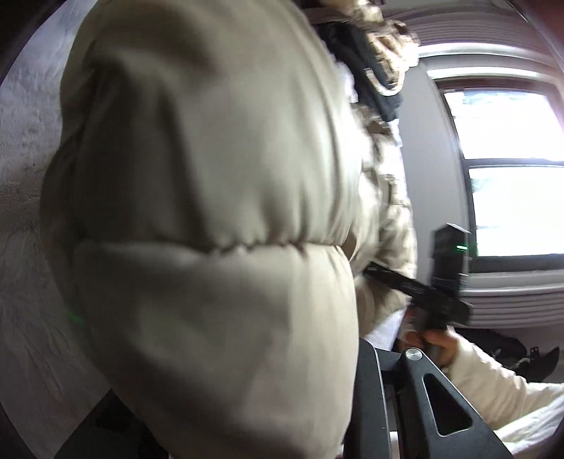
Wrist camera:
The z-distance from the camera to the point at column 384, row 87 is 45 centimeters.
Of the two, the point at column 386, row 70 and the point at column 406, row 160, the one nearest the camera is the point at column 386, row 70.
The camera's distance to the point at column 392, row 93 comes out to 49 centimeters.
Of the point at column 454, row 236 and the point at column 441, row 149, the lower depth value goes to the point at column 454, row 236.
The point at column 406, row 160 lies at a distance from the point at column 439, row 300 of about 114 centimeters.
